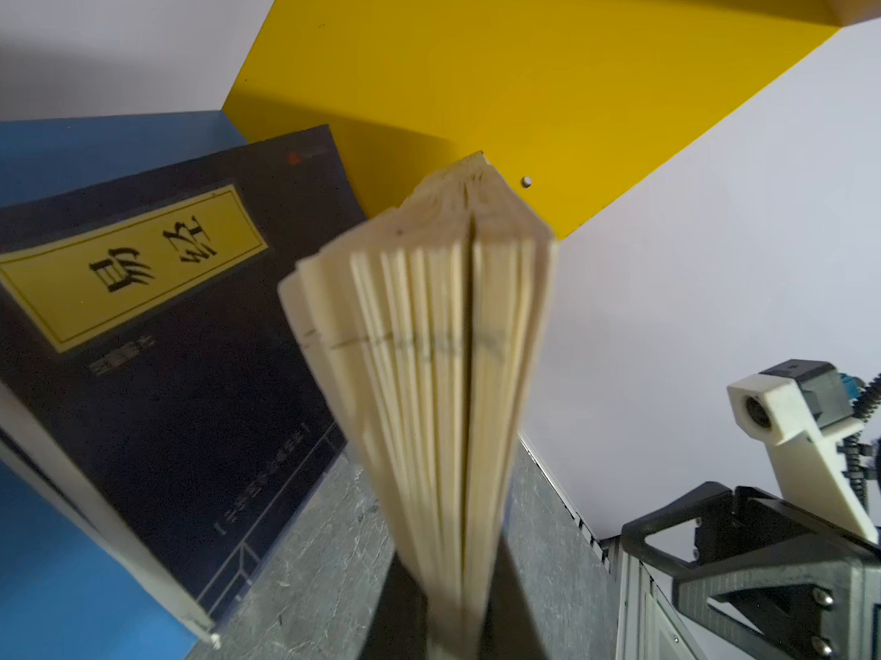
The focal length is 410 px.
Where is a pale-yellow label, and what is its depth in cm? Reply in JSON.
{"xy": [84, 281], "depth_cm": 12.0}
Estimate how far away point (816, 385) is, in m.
0.203
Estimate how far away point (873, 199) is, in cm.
41.3
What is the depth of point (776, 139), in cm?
42.4
